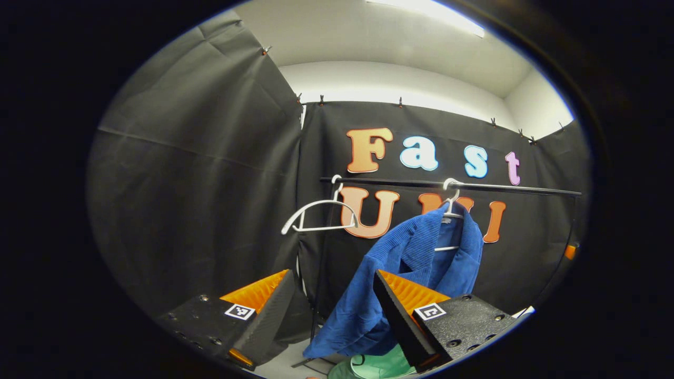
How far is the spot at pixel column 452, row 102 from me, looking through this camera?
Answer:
~105.3 centimeters
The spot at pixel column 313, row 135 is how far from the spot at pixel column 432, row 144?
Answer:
~77.4 centimeters
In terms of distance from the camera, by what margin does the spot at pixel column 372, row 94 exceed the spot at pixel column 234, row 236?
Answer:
~64.9 centimeters
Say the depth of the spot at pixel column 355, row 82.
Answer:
~121.1 centimeters
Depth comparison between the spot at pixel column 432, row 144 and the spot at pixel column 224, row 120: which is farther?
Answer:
the spot at pixel column 432, row 144
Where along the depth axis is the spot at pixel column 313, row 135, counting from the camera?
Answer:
~105.0 centimeters
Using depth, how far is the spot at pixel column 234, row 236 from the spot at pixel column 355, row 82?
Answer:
~155.5 centimeters
